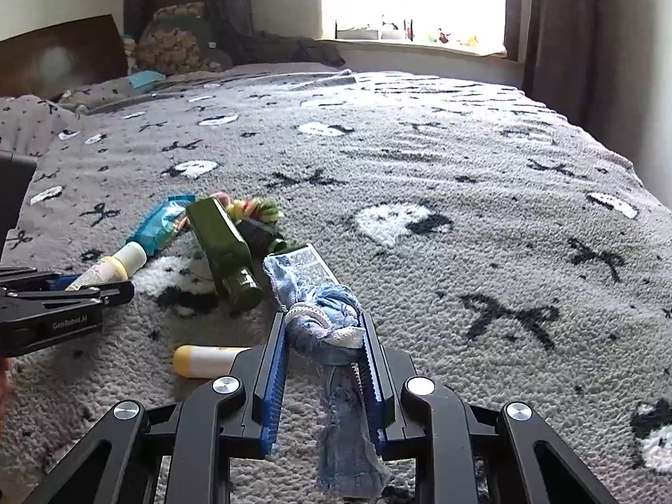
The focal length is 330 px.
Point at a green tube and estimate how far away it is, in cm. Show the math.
Location: (226, 250)
Edge pixels: (208, 261), (247, 245)
Size in the image = √((247 - 208)² + (261 - 245)²) = 42 px
True size ≈ 3.1 cm
Distance = focal length · true size / size in the image = 330 · 3.1 / 42 = 24.4 cm
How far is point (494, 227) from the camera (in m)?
0.300
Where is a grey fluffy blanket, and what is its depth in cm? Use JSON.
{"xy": [509, 252], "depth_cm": 27.2}
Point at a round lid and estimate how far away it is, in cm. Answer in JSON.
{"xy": [133, 257], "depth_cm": 25.9}
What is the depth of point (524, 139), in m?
0.505
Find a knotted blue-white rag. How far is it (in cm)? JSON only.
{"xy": [321, 318], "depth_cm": 11.6}
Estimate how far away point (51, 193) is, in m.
0.459
